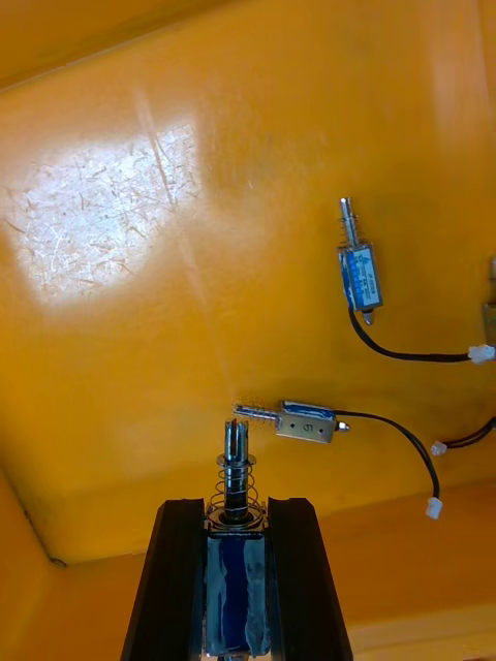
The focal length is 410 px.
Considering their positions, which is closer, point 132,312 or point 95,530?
point 132,312

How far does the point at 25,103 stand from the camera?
0.616 feet

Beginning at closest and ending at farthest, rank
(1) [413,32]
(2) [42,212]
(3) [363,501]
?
(1) [413,32]
(2) [42,212]
(3) [363,501]

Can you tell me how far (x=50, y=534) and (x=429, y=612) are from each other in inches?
8.72

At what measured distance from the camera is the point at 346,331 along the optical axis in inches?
8.25

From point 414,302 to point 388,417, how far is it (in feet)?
0.215

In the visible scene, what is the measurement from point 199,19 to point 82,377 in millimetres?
185

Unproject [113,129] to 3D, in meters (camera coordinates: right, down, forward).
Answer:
(-0.059, -0.090, 0.189)

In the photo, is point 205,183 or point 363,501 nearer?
point 205,183

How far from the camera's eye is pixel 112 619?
222 mm

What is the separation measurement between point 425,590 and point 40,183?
26.7 centimetres

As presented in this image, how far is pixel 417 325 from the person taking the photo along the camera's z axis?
20.7 cm

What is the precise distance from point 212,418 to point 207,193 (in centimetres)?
12.1

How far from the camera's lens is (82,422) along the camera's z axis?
234 mm

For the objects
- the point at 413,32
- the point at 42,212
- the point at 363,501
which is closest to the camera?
the point at 413,32

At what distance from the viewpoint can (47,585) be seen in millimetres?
253

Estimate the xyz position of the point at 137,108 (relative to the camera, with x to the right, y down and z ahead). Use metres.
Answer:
(-0.046, -0.098, 0.186)

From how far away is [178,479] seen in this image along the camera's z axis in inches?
9.50

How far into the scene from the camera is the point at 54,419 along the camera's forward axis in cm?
23.5

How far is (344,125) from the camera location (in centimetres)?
18.4

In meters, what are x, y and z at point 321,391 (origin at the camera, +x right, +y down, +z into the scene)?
(0.045, 0.039, 0.220)

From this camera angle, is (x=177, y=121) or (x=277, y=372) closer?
(x=177, y=121)
